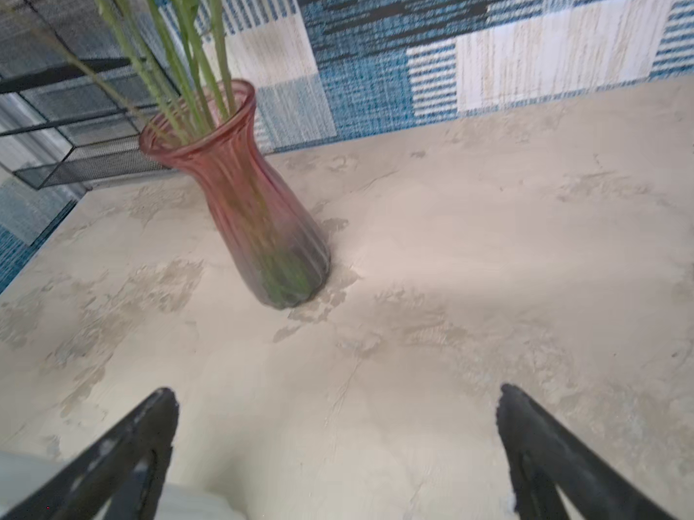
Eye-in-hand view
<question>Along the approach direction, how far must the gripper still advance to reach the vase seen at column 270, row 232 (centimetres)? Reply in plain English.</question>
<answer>The gripper's remaining advance to be level with the vase seen at column 270, row 232 is 22.5 centimetres.</answer>
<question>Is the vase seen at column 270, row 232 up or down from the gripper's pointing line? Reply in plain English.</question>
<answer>To aim directly at the vase seen at column 270, row 232, the end effector must shift, in its own frame, down.</answer>
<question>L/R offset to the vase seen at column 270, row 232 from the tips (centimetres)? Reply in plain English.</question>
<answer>To be in line with the vase seen at column 270, row 232, the fingertips should slide 6.9 centimetres to the left.</answer>
